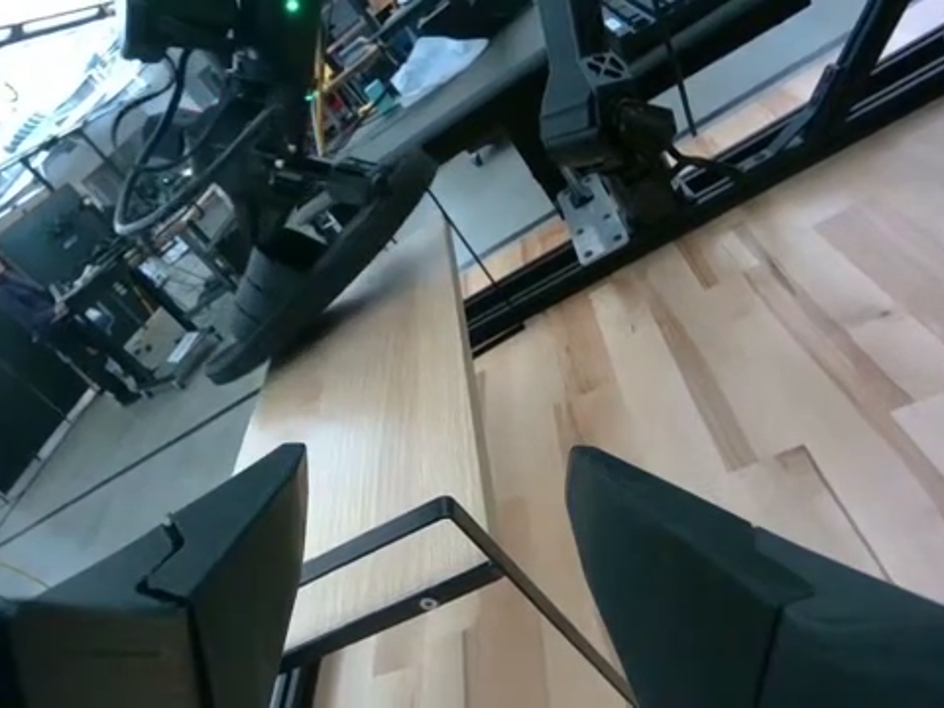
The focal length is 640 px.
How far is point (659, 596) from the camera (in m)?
0.08
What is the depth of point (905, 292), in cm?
39.5
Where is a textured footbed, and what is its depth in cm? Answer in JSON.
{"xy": [272, 317], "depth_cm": 52.7}
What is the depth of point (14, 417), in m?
5.03
